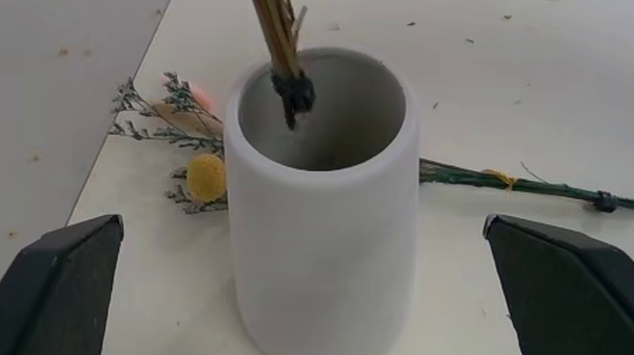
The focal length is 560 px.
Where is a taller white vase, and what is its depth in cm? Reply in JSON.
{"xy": [322, 194], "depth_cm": 15.9}
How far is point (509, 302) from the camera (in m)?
0.099
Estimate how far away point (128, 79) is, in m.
0.384
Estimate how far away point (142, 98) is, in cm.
36.5
